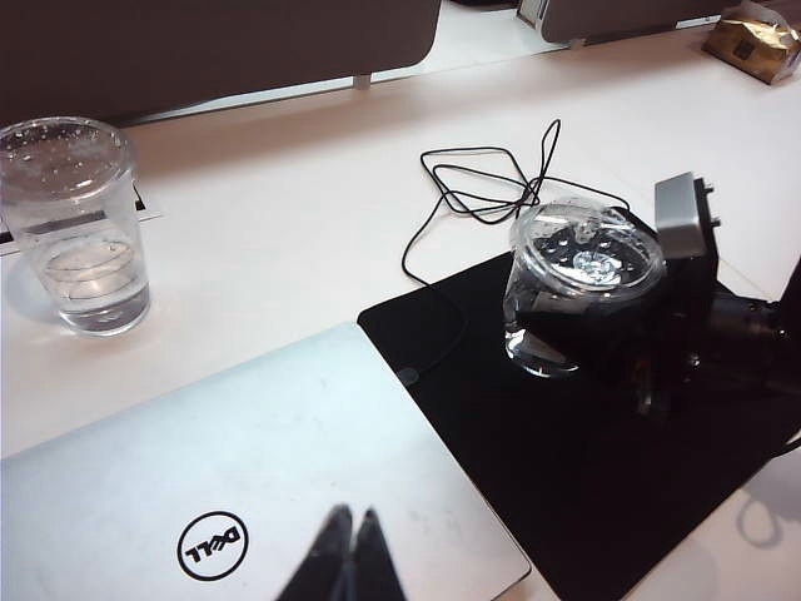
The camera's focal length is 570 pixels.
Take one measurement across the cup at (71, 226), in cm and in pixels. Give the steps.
Real span ≈ 15.9 cm
Opposite edges: (60, 116), (83, 331)
Apparent span = √((83 - 60)² + (331 - 116)²) = 216 px
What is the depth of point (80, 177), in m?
0.357
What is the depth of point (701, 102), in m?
0.881
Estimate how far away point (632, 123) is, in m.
0.804
